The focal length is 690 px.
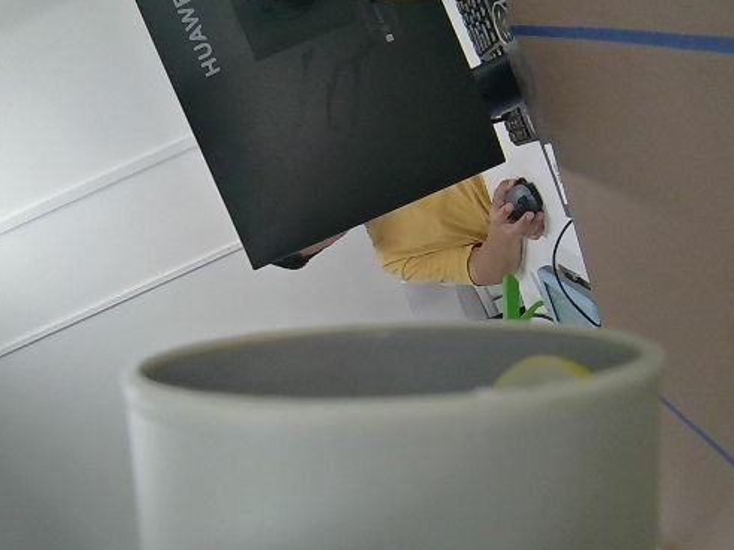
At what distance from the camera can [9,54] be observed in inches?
92.23

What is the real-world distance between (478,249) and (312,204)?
87.5 cm

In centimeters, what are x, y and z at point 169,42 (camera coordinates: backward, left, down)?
(-76.5, 21.9, -25.7)

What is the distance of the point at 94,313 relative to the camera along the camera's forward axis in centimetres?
265.0

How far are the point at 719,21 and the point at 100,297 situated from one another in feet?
8.388

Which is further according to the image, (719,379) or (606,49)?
(719,379)

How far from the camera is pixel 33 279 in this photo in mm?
2570

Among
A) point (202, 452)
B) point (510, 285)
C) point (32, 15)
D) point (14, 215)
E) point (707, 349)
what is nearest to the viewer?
point (202, 452)

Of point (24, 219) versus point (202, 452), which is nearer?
point (202, 452)

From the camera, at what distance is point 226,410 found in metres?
0.103

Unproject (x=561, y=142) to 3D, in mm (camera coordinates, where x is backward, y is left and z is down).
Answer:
(-714, -196, -134)

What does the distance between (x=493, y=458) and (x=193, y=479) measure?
0.047m

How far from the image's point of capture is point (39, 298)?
102.16 inches

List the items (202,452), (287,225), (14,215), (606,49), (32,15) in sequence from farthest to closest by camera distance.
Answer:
(14,215) → (32,15) → (287,225) → (606,49) → (202,452)

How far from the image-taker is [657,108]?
516mm

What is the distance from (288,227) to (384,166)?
0.419 ft

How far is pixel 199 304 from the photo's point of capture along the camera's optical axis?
8.943ft

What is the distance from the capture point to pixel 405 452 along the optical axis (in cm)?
9.8

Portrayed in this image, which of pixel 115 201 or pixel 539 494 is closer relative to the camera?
pixel 539 494

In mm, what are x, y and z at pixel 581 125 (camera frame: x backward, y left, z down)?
(-654, -198, -138)

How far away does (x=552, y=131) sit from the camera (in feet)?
2.365

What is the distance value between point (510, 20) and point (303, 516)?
0.680 meters

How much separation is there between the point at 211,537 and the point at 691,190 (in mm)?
499
